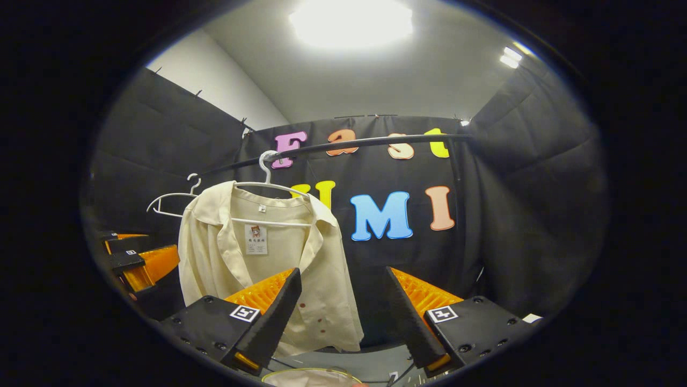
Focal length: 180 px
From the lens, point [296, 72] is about 166.3 cm away.
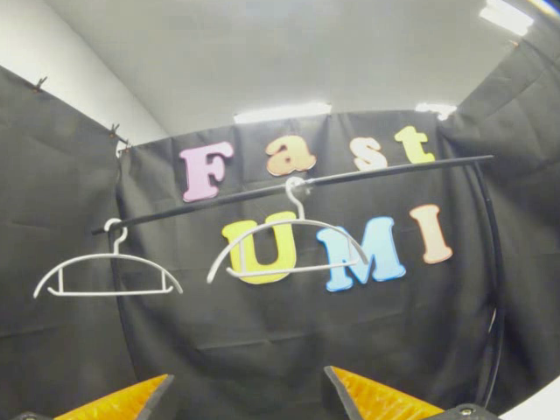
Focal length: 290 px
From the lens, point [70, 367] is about 63.1 cm away.
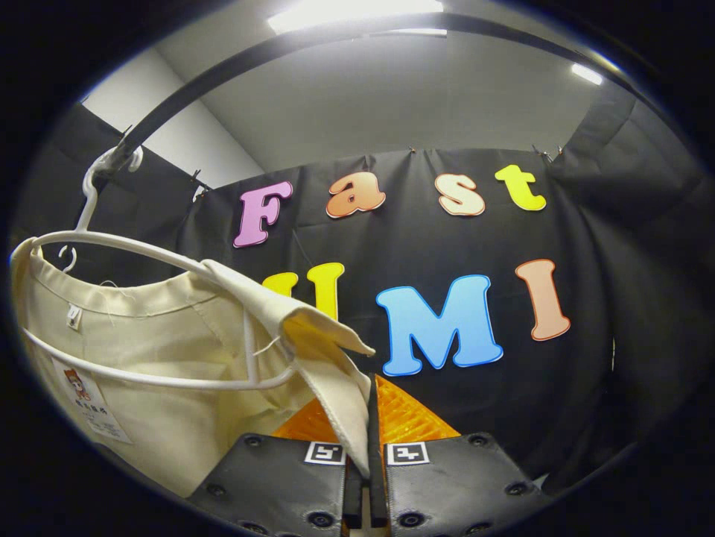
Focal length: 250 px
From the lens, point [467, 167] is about 83.5 cm away.
